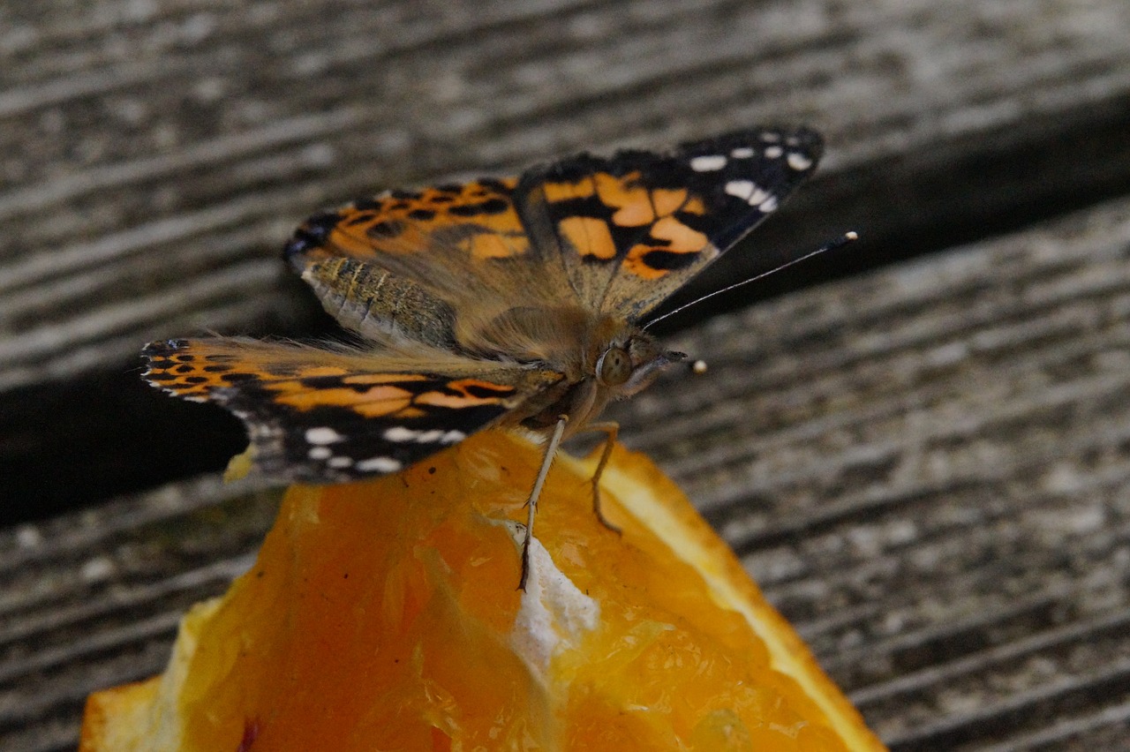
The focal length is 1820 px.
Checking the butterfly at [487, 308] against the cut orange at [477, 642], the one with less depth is the cut orange.
